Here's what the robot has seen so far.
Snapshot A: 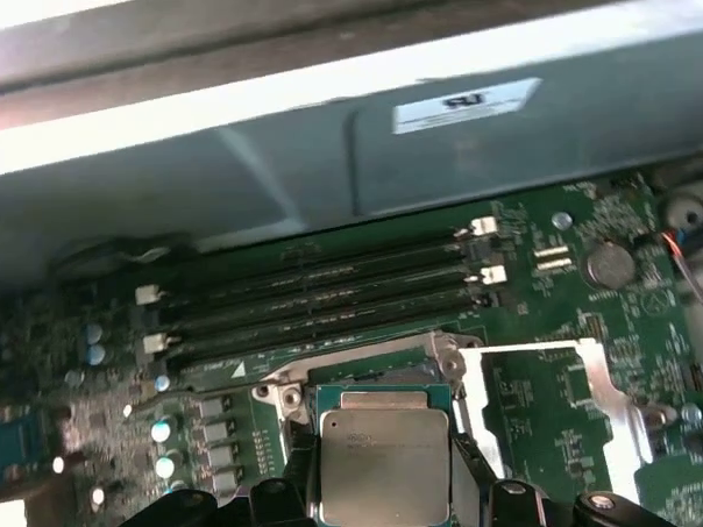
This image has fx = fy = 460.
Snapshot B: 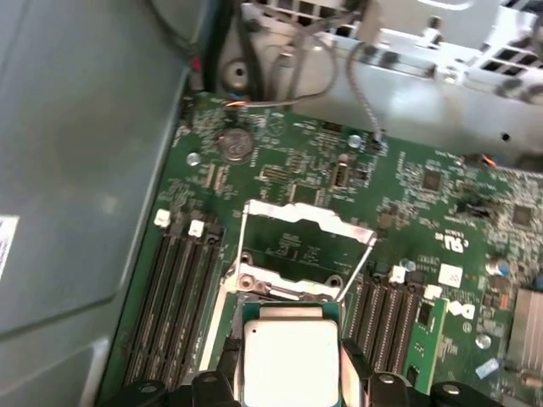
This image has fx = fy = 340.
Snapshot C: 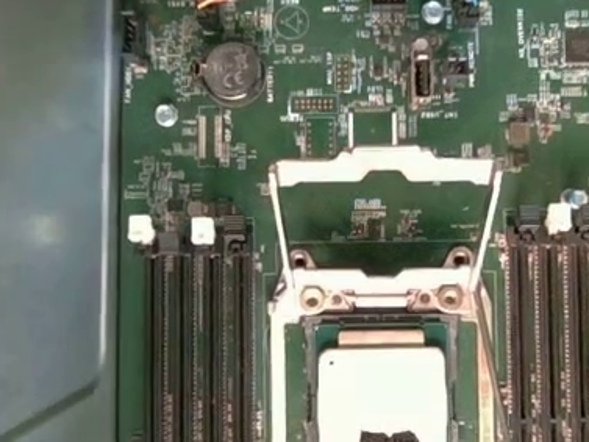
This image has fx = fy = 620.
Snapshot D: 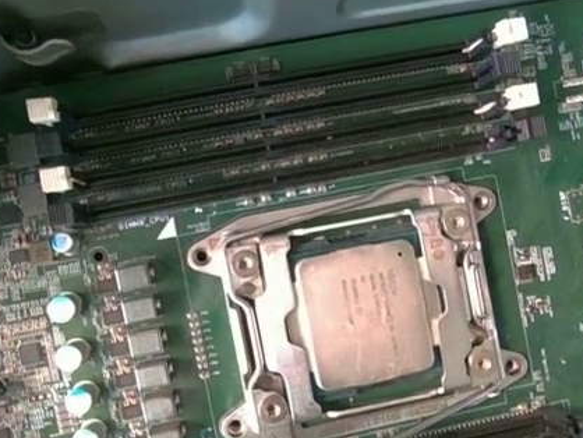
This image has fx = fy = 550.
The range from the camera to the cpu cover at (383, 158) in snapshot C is 16 centimetres.
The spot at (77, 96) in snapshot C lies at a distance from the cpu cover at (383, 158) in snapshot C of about 10 centimetres.
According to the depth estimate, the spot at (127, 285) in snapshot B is 20 centimetres from the camera.
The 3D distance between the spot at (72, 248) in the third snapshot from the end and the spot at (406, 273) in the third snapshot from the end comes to 17 centimetres.
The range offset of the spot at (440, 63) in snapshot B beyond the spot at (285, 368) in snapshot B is 8 centimetres.
